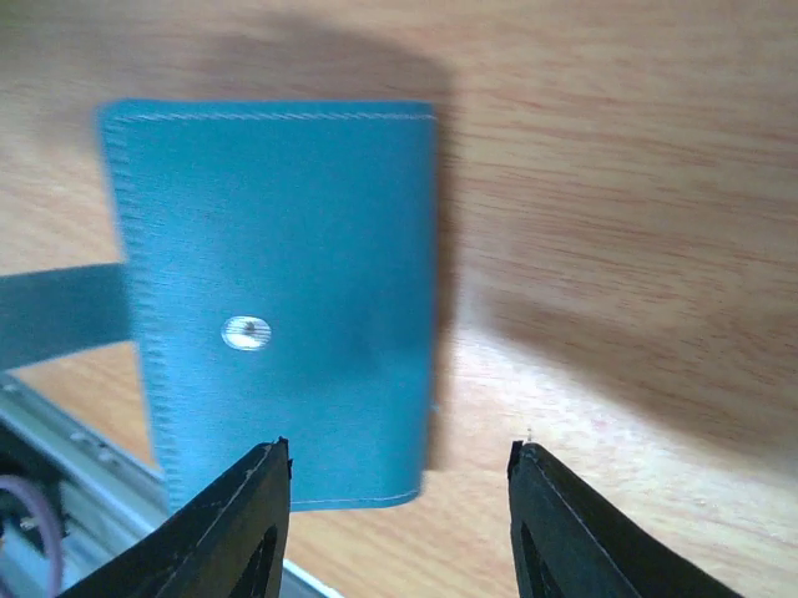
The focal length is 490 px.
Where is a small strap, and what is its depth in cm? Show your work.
Pixel: (70, 310)
Endpoints: (56, 270), (66, 355)
Size in the image = sqrt((66 - 56)^2 + (355 - 270)^2) = 86 px
Real size: about 1.9 cm
Distance = focal length * real size / size in the image = 490 * 1.9 / 86 = 10.8 cm
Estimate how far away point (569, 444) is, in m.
0.120
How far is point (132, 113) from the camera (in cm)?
9.8
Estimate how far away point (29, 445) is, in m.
0.303
